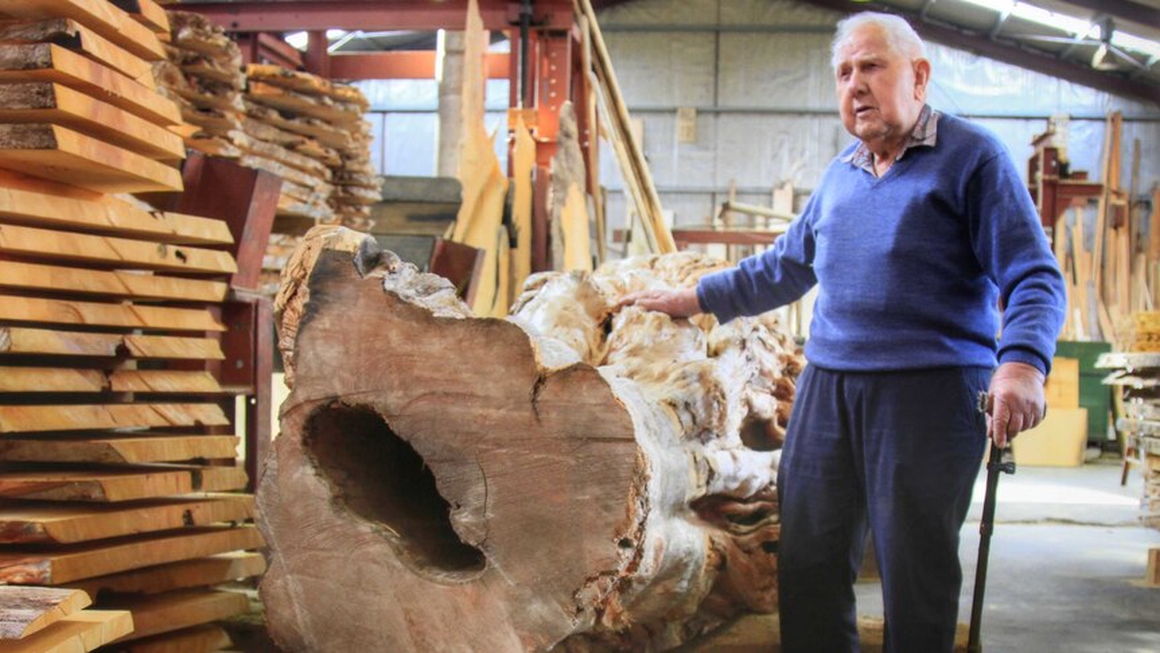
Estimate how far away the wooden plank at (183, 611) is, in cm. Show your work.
Opposite edges: (101, 606), (247, 598)
True span ~ 39.2 cm
Span in the image = sqrt((247 - 101)**2 + (606 - 598)**2) = 146 px
Focal length ~ 1110 px
Depth = focal length * true span / span in the image = 1110 * 39.2 / 146 = 298.0 cm
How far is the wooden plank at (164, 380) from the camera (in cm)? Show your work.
Opposite edges: (107, 382), (218, 382)
True span ~ 33.5 cm
Span in the image = 218 - 107 = 111 px
Depth = focal length * true span / span in the image = 1110 * 33.5 / 111 = 335.0 cm
